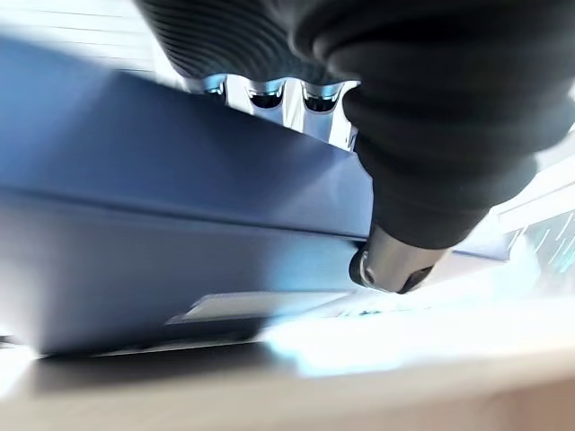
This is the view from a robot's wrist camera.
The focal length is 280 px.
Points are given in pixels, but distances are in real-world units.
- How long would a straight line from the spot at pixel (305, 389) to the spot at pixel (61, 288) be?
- About 11 cm
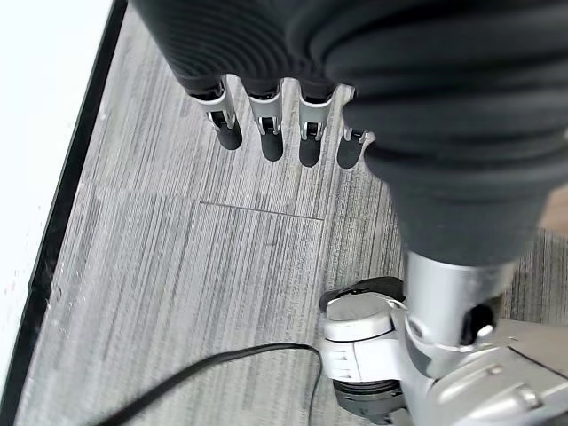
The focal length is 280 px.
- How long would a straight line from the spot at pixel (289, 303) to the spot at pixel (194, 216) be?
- About 29 cm
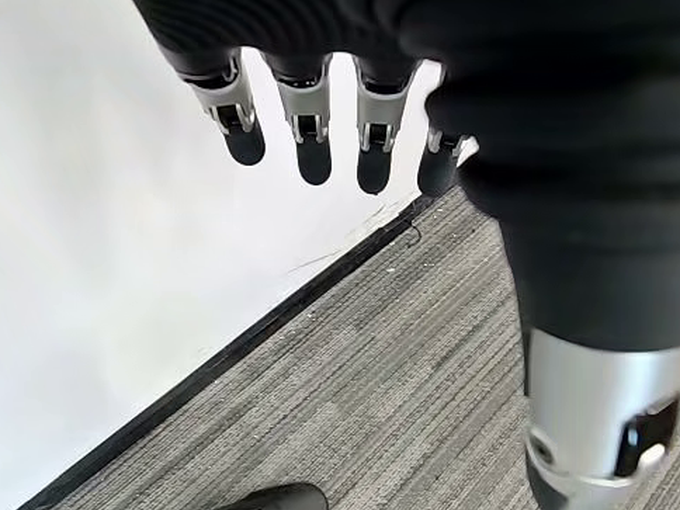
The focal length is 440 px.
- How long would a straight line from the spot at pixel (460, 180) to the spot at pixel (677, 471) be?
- About 77 cm
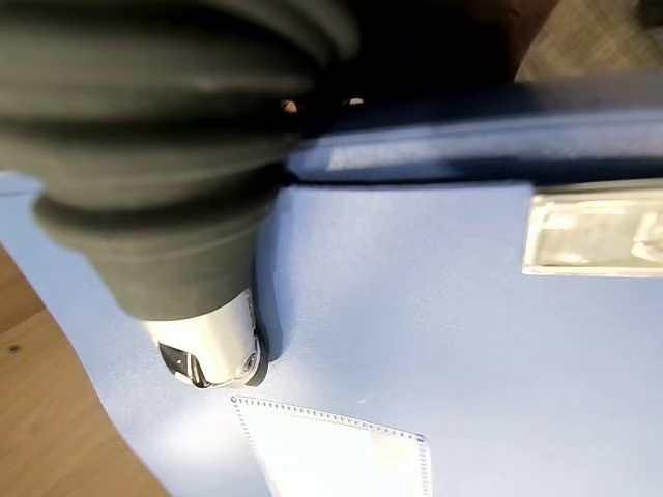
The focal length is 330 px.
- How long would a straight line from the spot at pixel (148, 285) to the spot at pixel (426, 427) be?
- About 11 cm
